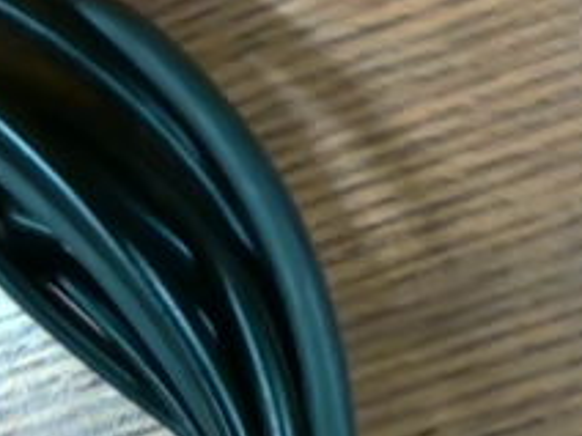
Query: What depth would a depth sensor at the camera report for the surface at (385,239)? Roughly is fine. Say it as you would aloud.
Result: Nine centimetres.
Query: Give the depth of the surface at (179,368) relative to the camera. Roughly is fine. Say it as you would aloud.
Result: Nine centimetres.
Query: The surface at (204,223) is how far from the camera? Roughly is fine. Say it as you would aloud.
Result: Nine centimetres.
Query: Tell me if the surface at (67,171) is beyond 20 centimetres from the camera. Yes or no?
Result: No.
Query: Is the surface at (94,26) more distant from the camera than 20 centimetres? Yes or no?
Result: No.
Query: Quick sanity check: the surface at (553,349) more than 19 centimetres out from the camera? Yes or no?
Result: No.
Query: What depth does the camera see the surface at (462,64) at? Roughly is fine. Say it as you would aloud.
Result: Nine centimetres.
